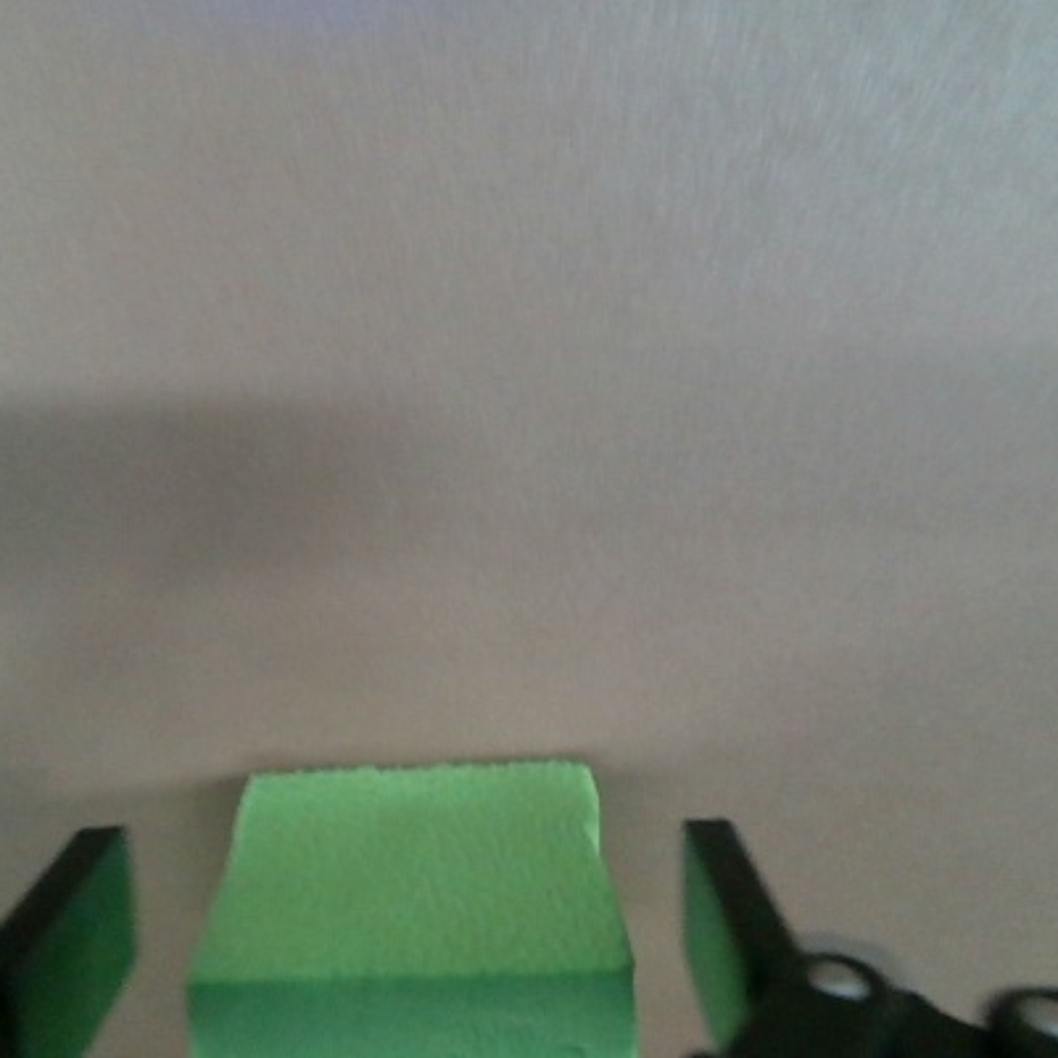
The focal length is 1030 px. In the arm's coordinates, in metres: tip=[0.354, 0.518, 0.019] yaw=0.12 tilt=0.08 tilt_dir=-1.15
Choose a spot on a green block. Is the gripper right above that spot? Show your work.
Green block: at (415, 935)
Spot straight below the gripper: (411, 842)
Error right in the image ≈ 0.001 m
Error up in the image ≈ 0.001 m
Image right, in the arm's axes = (cos(yaw), sin(yaw)) = (cos(0.12), sin(0.12)) = (0.993, 0.120)
Image up, in the arm's axes = (-sin(yaw), cos(yaw)) = (-0.120, 0.993)
Move = error right × image right + error up × image up = 0.001 × (0.993, 0.120) + 0.001 × (-0.120, 0.993) = (0.001, 0.001) m
New position = tip + move = (0.354, 0.518) + (0.001, 0.001) = (0.355, 0.519) m
Length of the move = √(0.001² + 0.001²) = 0.001 m
Lined up (within 0.02 m)? 0.001 < 0.02, so yes
